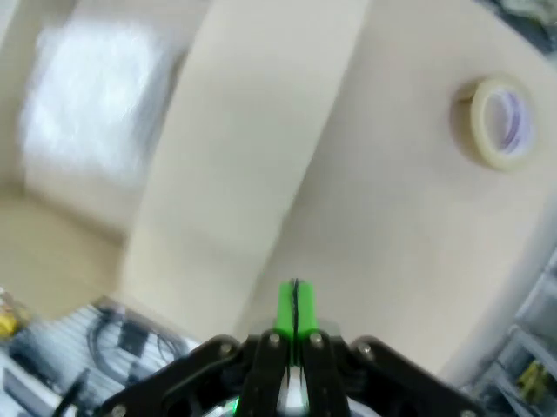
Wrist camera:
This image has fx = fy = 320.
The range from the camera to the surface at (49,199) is 0.360 metres.
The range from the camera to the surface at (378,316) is 0.402 metres.
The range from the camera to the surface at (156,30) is 0.309 metres.
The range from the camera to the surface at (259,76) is 0.225 metres.
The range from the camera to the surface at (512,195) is 0.354 metres.
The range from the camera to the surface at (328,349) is 0.096 metres.
